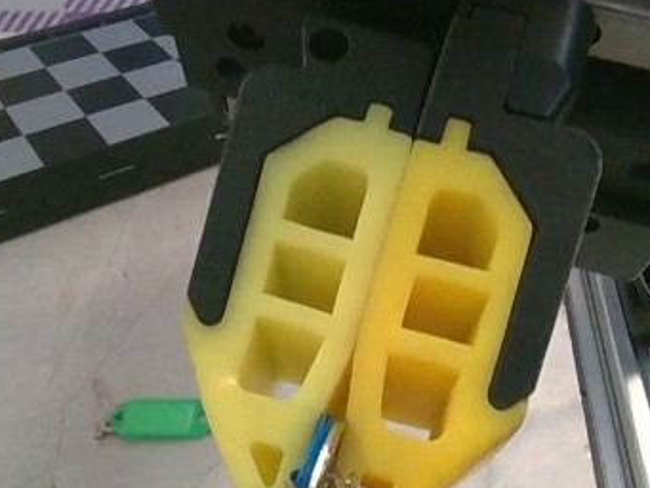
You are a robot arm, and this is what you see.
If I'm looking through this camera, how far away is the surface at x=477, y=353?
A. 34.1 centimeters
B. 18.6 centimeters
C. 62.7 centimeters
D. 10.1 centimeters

D. 10.1 centimeters

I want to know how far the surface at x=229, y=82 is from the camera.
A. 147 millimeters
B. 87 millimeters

A. 147 millimeters

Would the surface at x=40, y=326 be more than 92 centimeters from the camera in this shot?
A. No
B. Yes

A. No

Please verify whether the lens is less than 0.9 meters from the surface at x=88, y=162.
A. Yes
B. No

A. Yes

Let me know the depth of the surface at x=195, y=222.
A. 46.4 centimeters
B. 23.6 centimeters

A. 46.4 centimeters

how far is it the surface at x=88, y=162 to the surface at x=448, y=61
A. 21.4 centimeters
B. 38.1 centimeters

B. 38.1 centimeters

